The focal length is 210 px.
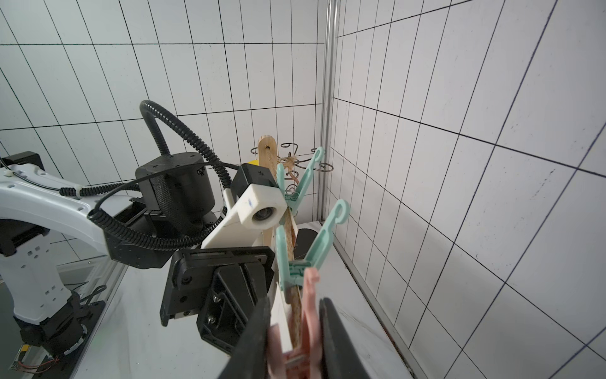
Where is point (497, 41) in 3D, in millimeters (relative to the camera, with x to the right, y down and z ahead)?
(254, -172, 264)

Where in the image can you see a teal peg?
(315, 242)

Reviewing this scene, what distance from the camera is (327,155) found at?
82.0 centimetres

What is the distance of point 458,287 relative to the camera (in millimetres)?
357

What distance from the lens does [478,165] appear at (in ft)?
0.996

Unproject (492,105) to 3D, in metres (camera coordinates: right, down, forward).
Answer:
(0.260, -0.103, 0.277)

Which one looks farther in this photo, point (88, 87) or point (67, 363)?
point (88, 87)

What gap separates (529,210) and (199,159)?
391mm

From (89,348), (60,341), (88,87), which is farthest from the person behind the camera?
(88,87)

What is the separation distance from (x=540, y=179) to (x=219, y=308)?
0.369m

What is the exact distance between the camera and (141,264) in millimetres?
273

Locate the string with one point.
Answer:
(290, 236)

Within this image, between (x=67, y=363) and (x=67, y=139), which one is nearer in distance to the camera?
(x=67, y=363)

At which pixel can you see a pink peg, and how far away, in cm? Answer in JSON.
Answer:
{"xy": [310, 295], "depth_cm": 8.5}

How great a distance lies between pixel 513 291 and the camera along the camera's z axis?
28.0cm

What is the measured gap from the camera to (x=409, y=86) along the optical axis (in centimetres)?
40.4

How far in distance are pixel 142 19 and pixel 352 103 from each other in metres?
0.568

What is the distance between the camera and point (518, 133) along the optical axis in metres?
0.254

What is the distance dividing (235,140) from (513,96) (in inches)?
25.56

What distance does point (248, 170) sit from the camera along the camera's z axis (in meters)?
0.180
